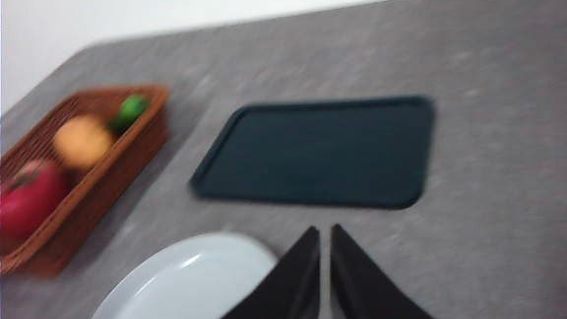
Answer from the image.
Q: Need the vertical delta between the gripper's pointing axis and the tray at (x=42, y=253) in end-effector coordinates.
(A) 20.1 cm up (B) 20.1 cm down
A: B
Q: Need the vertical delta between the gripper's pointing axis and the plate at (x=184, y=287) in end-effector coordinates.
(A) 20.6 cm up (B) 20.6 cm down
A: B
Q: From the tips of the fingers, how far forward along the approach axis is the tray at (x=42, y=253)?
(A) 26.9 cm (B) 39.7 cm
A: A
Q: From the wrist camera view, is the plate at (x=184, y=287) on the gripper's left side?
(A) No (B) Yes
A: B
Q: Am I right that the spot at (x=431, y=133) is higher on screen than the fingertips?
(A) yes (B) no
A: A
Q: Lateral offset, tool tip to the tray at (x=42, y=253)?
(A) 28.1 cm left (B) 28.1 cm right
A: A
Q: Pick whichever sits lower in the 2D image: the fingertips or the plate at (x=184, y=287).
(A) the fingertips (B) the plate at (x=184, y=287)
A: B
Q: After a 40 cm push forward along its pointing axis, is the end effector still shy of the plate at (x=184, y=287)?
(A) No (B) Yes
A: A
